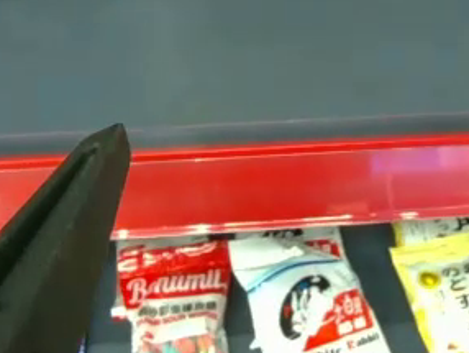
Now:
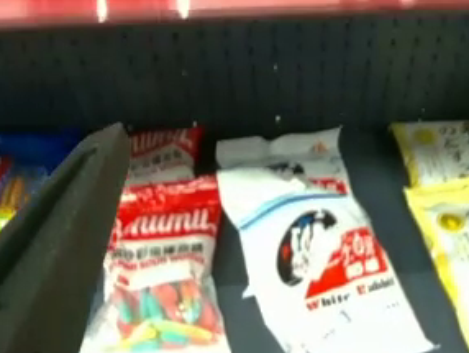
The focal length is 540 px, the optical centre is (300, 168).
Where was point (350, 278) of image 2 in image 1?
[341, 334]
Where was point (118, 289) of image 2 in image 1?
[145, 343]
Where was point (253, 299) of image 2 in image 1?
[259, 350]
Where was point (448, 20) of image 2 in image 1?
hidden
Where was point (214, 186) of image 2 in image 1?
[225, 250]
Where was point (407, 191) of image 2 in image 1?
[392, 250]
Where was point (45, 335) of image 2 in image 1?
on the gripper
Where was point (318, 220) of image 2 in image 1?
[315, 284]
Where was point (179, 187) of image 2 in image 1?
[195, 250]
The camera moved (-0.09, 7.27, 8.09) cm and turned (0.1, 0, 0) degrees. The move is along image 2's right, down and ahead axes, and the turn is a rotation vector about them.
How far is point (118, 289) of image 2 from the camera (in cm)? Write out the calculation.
Match in image 1: (145, 343)
Lens distortion: small
Corrected for the turn = (145, 343) rotated by (-0.1, 0, 0) degrees = (145, 344)
Disparity in y = 344 − 289 = 55 px
Pixels from centre = 344 − 168 = 176 px
Depth = (focal length × move down − pixels from centre × move ahead) / disparity = (540 × 7.27 − 176 × 8.09) / 55 = (3925.8 − 1423.84) / 55 = 2501.96 / 55 = 45.5 cm
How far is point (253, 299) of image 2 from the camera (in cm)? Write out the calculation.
Match in image 1: (259, 350)
Lens distortion: small
Corrected for the turn = (259, 350) rotated by (-0.1, 0, 0) degrees = (259, 351)
Disparity in y = 351 − 299 = 52 px
Pixels from centre = 351 − 168 = 183 px
Depth = (focal length × move down − pixels from centre × move ahead) / disparity = (540 × 7.27 − 183 × 8.09) / 52 = (3925.8 − 1480.47) / 52 = 2445.33 / 52 = 47.0 cm
